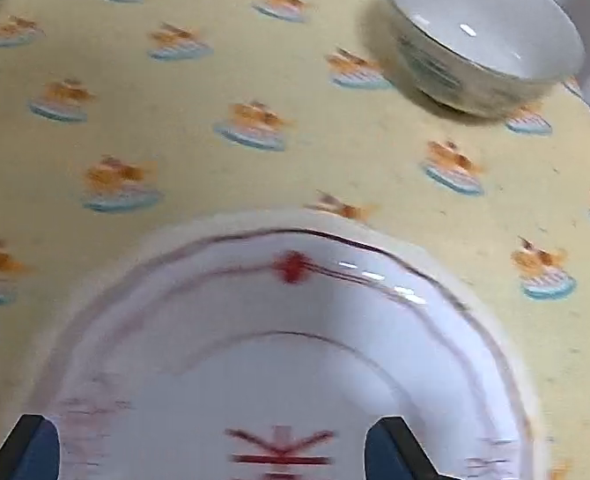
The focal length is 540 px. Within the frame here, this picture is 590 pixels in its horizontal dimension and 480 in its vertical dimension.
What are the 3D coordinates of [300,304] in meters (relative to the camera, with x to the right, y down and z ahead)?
(0.002, 0.025, 0.209)

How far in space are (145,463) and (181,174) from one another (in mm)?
152

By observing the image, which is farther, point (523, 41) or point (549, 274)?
point (523, 41)

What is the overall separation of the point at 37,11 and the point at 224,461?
0.334 metres

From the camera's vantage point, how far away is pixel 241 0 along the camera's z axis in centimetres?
35.8

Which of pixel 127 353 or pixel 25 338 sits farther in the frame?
pixel 25 338

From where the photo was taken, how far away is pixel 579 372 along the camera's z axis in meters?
0.251

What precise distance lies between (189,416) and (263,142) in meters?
0.159

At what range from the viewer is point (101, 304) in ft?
0.624

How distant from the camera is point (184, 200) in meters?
0.271

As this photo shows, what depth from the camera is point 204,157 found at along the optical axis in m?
0.286

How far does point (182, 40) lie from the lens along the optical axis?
0.332 metres

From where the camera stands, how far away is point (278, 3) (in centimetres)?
36.1

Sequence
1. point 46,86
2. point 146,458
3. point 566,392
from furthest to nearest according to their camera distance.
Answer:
point 46,86 → point 566,392 → point 146,458

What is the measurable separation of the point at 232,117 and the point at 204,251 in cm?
12.5

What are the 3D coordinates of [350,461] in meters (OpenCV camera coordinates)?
(0.023, 0.083, 0.195)

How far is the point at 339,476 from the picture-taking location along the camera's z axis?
19.1 cm

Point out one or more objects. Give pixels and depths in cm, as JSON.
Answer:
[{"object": "red-trimmed plates", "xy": [285, 476], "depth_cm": 18.9}]
